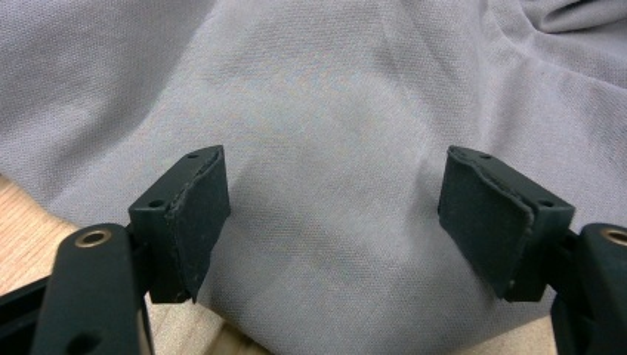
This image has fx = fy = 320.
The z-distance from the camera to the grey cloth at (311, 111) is 15.7 cm.
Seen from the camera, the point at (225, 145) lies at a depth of 14.5 cm.
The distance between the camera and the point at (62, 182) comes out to 14.2 cm.
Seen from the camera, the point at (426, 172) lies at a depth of 13.9 cm.
